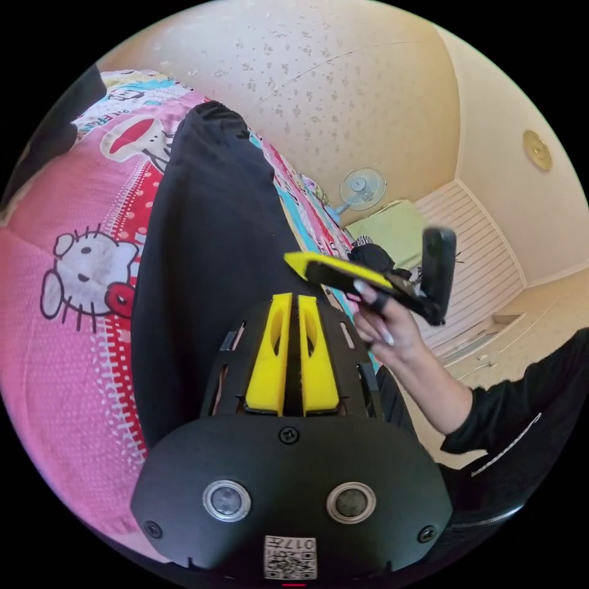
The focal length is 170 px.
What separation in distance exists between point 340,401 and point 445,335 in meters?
3.12

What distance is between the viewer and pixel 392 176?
1755 mm

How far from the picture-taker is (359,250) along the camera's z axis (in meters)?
1.07

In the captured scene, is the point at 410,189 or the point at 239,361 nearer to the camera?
the point at 239,361

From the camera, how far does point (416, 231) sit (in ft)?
6.88

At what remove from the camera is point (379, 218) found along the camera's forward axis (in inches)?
93.54

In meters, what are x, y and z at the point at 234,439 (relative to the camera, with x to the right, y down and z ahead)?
(-0.020, 0.045, 0.043)

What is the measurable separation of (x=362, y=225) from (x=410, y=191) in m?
1.01

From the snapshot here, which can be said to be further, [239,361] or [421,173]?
[421,173]

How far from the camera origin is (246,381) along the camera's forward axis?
68 millimetres

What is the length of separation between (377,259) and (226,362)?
1.08m

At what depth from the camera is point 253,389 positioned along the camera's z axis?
0.213 ft

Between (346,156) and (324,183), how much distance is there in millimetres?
408

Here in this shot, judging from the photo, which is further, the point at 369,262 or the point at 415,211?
the point at 415,211

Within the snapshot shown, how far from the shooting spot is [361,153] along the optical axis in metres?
1.40

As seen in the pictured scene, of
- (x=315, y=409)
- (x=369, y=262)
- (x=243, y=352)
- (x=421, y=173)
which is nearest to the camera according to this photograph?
(x=315, y=409)

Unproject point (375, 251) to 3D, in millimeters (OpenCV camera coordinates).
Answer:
(506, -311, 1010)

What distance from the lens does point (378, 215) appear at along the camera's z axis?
7.844 feet

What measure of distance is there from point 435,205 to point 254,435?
356.9 cm

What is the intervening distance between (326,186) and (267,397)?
86.70 inches

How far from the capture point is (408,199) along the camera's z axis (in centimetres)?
222.2

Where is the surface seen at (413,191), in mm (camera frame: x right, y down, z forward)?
(1889, -1759, 2060)

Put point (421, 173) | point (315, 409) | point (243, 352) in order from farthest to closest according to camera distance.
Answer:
point (421, 173), point (243, 352), point (315, 409)
